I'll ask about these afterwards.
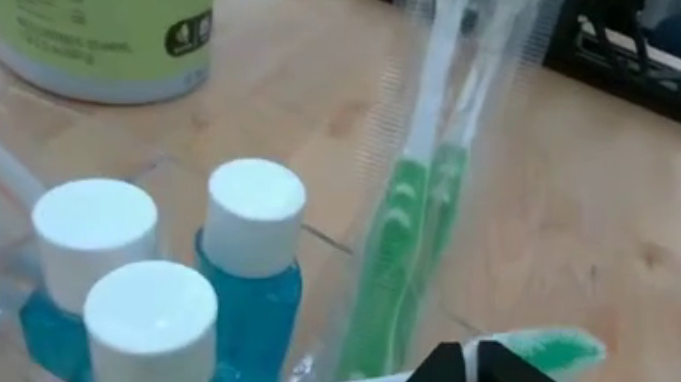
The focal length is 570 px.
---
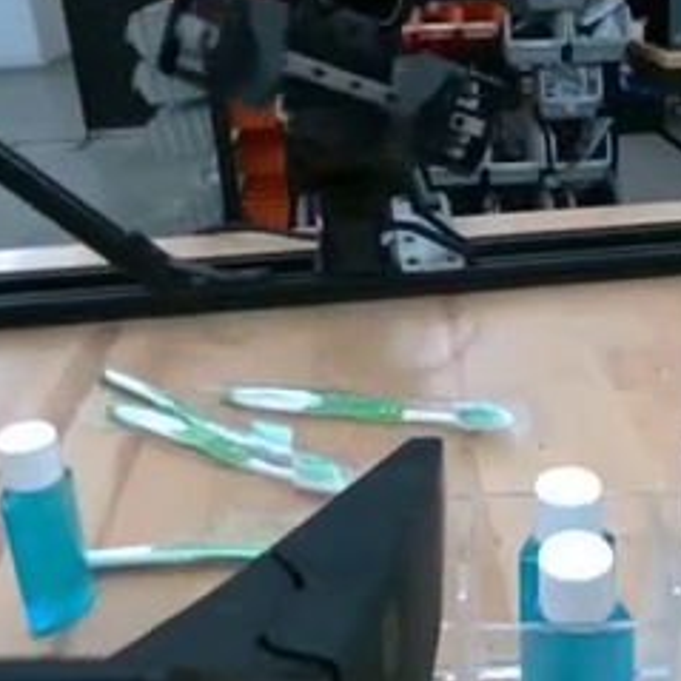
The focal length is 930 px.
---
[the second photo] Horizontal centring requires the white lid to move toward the left.
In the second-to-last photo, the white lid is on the left.
